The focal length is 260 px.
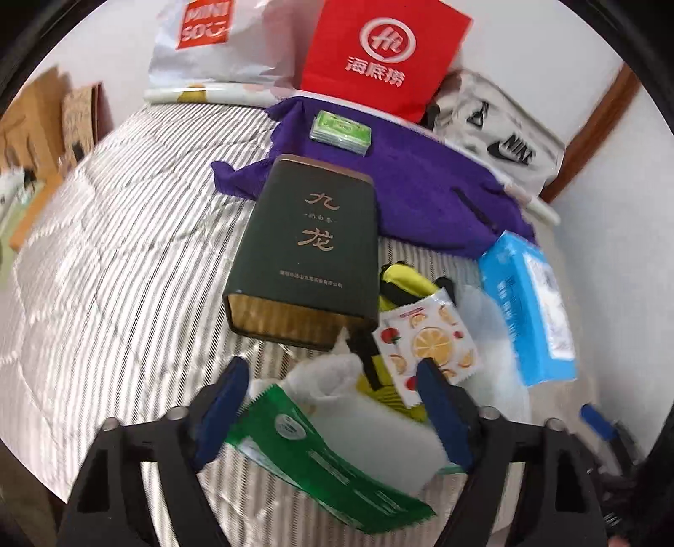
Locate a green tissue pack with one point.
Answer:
(320, 459)

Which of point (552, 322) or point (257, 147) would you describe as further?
point (257, 147)

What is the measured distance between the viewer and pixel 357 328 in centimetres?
13.5

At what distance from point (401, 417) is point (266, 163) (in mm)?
200

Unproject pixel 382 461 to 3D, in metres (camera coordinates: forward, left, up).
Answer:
(0.106, -0.024, -0.083)

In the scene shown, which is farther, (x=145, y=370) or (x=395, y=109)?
(x=395, y=109)

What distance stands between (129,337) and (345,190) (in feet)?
0.597

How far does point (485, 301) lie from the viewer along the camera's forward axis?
0.166 meters

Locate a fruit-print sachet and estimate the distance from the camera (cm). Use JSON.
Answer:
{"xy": [430, 341], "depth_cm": 15.0}

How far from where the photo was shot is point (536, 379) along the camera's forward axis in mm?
155

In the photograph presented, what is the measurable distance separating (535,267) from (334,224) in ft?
0.721

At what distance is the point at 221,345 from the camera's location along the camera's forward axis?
6.14 inches

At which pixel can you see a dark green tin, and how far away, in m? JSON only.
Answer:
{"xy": [308, 248], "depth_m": 0.131}

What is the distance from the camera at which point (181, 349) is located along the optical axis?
0.146m

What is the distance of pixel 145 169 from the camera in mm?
205

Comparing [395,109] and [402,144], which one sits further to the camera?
[395,109]

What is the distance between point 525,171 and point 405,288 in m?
0.465

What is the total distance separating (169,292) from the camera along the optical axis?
16.0 cm

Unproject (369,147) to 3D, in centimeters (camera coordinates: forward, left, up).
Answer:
(31.0, -5.0, 19.8)

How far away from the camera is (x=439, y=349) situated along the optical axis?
0.147m
